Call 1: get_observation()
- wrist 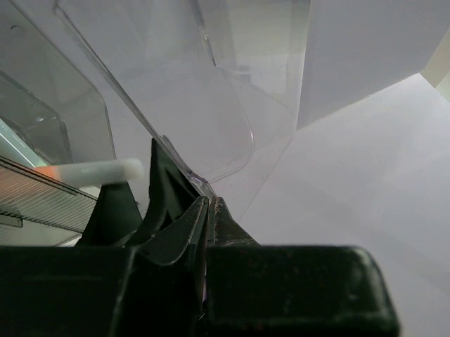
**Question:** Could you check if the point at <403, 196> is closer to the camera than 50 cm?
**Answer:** No.

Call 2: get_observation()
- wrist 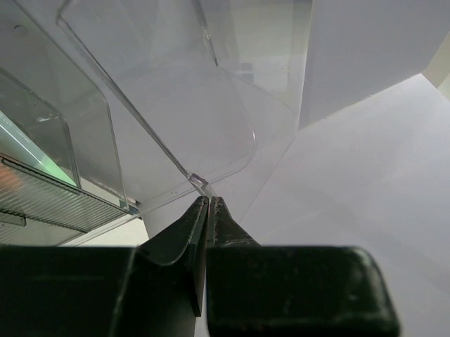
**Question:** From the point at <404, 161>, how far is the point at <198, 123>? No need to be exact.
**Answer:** 55 cm.

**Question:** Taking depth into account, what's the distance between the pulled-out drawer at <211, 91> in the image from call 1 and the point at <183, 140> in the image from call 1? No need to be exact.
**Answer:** 13 cm.

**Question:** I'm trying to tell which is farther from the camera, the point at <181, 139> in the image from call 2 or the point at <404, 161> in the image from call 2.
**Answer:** The point at <404, 161> in the image from call 2.

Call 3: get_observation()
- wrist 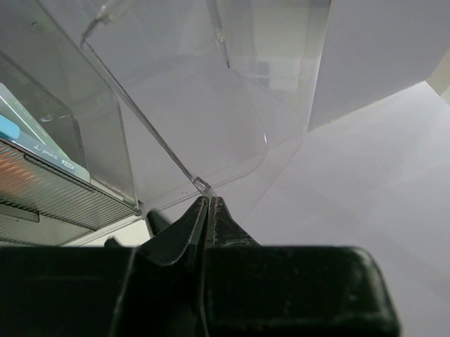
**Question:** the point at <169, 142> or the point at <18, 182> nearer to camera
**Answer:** The point at <18, 182>.

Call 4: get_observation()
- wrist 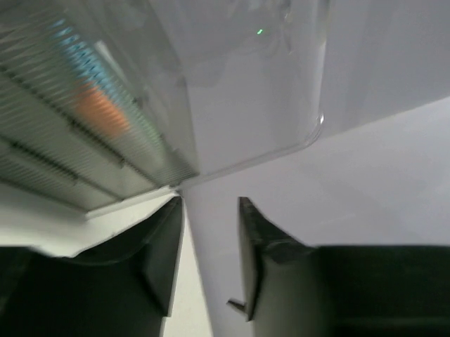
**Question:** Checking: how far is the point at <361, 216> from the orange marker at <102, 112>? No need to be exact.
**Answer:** 71 cm.

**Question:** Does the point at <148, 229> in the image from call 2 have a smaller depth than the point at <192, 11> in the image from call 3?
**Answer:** No.

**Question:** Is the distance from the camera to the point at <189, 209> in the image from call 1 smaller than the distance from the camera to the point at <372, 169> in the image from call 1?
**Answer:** Yes.

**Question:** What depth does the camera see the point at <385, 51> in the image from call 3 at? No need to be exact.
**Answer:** 60 cm.

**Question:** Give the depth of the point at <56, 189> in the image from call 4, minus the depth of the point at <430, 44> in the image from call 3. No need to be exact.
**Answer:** -35 cm.

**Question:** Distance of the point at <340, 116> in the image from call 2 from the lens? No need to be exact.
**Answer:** 80 cm.

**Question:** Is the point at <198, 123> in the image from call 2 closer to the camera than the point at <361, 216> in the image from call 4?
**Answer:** Yes.

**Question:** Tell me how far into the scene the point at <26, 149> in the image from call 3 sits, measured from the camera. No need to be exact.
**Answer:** 17 cm.

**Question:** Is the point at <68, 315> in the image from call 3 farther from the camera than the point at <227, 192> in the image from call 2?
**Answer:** No.

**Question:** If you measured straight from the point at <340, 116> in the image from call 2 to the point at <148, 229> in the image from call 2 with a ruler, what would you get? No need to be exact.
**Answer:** 66 cm.

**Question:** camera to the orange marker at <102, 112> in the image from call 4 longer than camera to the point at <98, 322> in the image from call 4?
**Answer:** Yes.

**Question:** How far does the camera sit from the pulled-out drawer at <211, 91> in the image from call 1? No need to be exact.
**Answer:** 49 cm.

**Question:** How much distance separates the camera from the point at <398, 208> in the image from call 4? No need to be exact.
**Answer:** 70 cm.

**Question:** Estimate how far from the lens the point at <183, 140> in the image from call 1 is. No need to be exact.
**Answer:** 58 cm.

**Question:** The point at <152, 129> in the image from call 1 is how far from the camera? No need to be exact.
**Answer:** 51 cm.

